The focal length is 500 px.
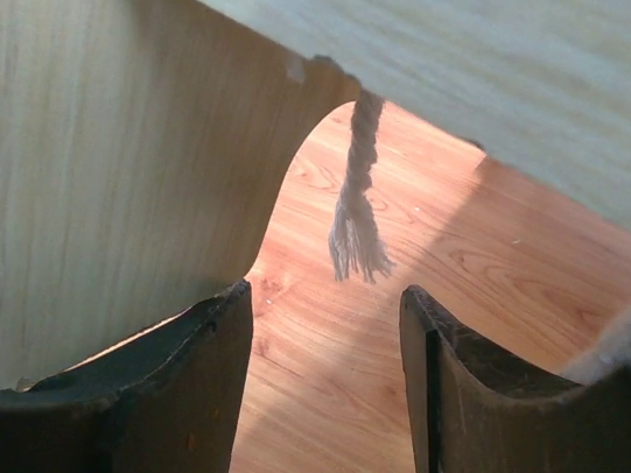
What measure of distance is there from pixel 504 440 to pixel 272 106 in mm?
72

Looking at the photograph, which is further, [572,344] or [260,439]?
[572,344]

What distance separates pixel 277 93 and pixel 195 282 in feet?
0.148

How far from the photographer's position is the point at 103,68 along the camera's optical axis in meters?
0.066

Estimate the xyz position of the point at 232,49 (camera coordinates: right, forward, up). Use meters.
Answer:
(-0.013, 0.081, 0.030)

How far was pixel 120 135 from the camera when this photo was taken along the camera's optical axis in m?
0.074

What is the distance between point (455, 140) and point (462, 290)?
0.153 meters

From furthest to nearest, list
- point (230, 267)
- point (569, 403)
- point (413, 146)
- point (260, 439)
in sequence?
point (413, 146), point (260, 439), point (230, 267), point (569, 403)

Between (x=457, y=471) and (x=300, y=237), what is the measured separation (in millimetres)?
213

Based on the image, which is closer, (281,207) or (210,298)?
(210,298)

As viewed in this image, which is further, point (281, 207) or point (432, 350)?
point (281, 207)

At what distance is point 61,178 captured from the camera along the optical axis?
7.0 cm

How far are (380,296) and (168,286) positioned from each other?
16.7 cm

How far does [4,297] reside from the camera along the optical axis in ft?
0.240

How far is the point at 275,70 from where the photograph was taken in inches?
3.62

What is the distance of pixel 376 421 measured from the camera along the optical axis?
8.21 inches

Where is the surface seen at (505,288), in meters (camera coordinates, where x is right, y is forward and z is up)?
(0.106, 0.274, -0.029)

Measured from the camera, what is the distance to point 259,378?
21.6cm

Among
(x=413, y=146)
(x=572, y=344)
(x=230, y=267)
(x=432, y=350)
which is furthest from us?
(x=413, y=146)

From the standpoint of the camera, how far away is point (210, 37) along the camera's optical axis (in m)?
0.076

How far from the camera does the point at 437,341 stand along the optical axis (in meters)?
0.095

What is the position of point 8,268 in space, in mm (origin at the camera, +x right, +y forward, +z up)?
(-42, 71, -4)

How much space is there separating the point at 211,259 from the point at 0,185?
5.3 centimetres
